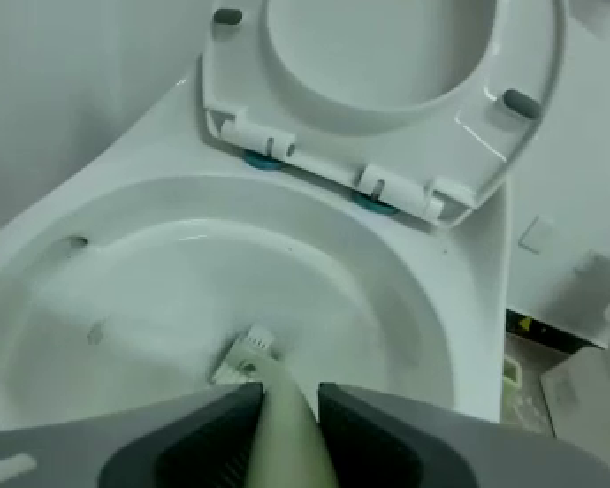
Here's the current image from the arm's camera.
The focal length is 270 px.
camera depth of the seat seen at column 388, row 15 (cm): 22.0
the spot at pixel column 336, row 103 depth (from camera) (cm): 24.1
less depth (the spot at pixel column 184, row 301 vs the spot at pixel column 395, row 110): spot at pixel column 395, row 110
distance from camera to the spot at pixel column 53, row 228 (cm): 15.8
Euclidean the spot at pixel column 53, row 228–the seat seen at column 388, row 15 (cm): 36.1
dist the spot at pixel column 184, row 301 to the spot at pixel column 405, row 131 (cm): 28.8
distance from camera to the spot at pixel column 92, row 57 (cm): 49.5
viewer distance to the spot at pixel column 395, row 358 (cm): 22.4
